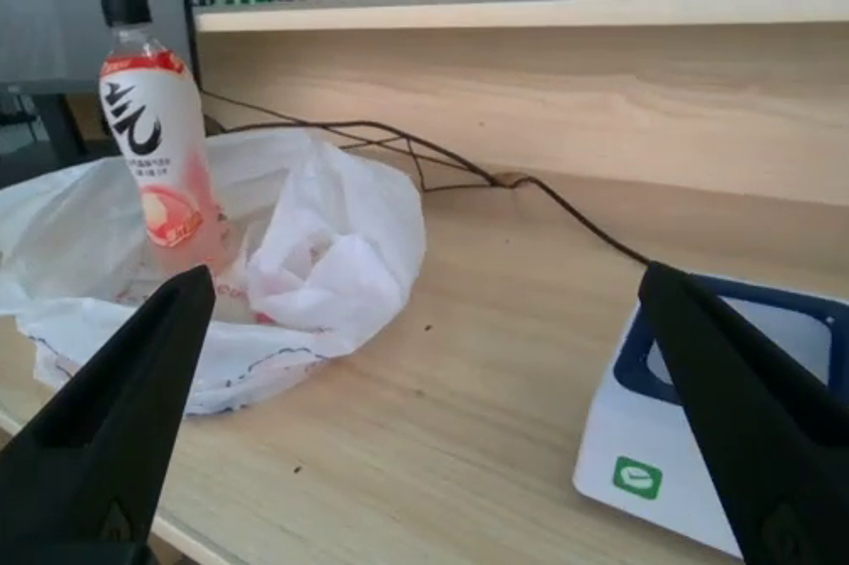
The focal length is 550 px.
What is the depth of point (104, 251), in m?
0.490
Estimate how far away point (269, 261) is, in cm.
43.3
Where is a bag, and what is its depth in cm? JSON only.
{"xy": [38, 254], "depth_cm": 44.8}
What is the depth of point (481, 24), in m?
0.477
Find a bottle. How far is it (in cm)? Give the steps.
Pixel: (149, 98)
Edges: (120, 149), (202, 124)
Span in pixels = sqrt((202 - 120)**2 + (149 - 124)**2) = 86 px
Physical span ~ 6.4 cm
Depth = focal length * physical span / span in pixels = 550 * 6.4 / 86 = 40.9 cm
